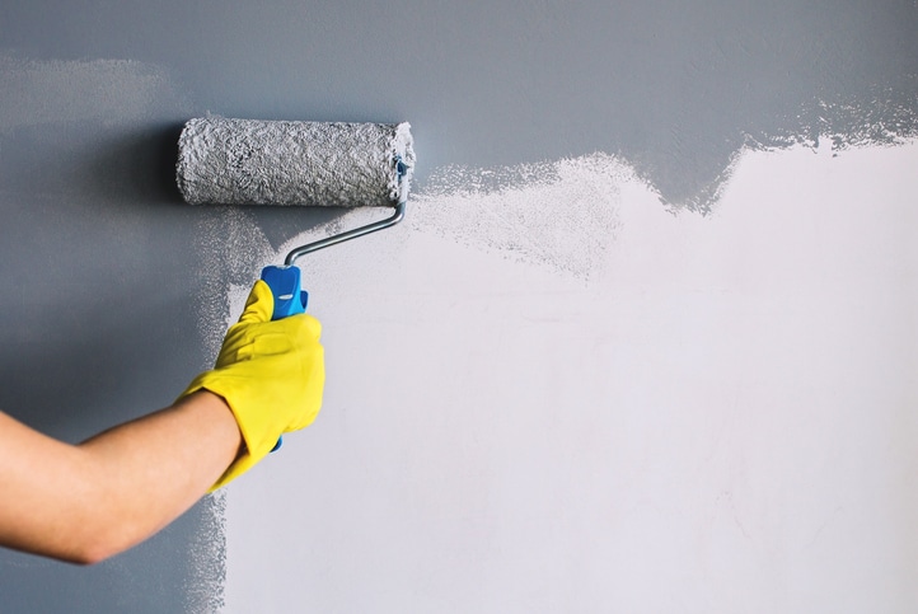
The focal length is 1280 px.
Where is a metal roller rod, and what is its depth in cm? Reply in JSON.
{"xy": [347, 235], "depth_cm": 124.4}
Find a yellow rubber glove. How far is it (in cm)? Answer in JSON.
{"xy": [266, 376], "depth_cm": 111.3}
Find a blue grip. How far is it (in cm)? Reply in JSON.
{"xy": [285, 298], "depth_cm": 120.3}
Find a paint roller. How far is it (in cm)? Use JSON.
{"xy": [298, 177], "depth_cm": 123.1}
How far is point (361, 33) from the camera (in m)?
1.29
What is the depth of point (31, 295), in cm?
132.5
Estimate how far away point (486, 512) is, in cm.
131.1
